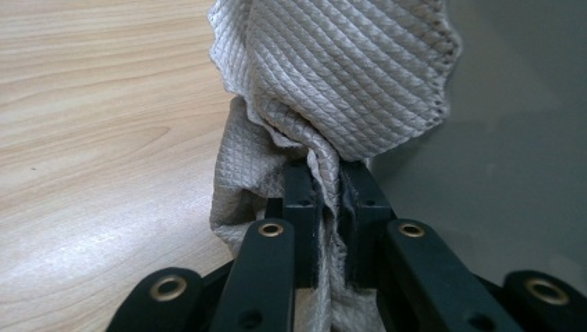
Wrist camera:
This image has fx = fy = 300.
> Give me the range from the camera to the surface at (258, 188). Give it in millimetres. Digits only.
104
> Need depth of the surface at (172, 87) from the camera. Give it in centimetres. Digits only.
21.7
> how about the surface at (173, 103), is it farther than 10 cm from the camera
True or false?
true
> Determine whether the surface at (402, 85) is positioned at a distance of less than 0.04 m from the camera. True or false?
false
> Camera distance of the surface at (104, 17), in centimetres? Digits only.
23.3
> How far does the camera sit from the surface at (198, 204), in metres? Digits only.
0.182
